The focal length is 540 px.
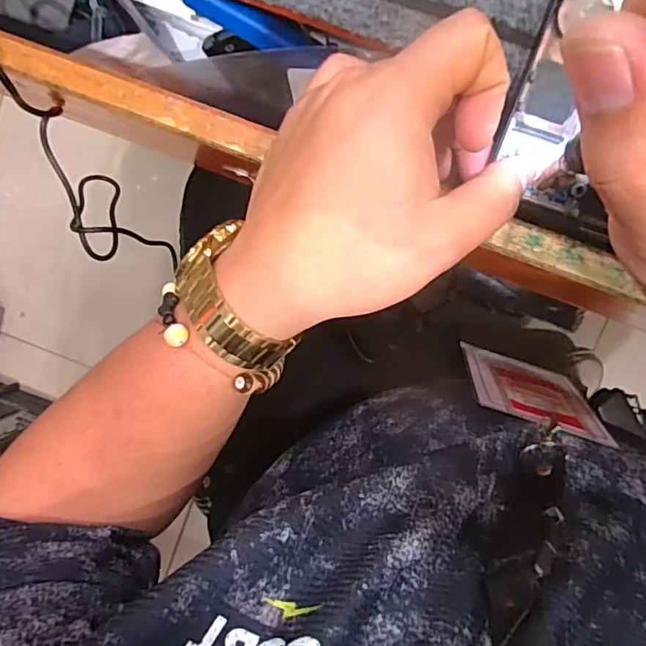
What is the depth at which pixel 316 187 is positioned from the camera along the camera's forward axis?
208mm

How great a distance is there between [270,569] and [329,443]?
0.154 m

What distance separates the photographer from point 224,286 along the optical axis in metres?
0.229

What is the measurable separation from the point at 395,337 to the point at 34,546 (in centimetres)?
30.8

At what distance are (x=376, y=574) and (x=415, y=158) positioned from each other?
0.175 meters

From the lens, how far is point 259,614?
224 millimetres

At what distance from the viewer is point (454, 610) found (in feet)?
0.784

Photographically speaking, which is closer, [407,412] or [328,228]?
[328,228]

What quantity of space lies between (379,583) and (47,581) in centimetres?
15.6

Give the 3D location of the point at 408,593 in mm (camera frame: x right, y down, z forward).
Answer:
(39, 123, 244)

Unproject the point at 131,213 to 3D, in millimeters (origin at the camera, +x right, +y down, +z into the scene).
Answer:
(-380, -215, 1091)

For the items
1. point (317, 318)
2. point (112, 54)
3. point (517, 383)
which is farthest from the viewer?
point (517, 383)

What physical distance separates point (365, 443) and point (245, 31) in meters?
0.280

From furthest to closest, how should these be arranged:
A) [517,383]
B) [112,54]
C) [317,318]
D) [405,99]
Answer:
[517,383], [112,54], [317,318], [405,99]

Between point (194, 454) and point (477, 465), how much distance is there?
160 millimetres

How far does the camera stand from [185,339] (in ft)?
0.780

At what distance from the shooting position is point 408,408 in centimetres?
38.3

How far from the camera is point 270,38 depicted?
0.362 meters

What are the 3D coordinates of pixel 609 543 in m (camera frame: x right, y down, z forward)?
(0.155, 0.120, 0.292)

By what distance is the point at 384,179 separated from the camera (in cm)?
20.1

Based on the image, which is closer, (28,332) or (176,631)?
(176,631)

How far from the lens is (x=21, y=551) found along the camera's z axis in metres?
0.267
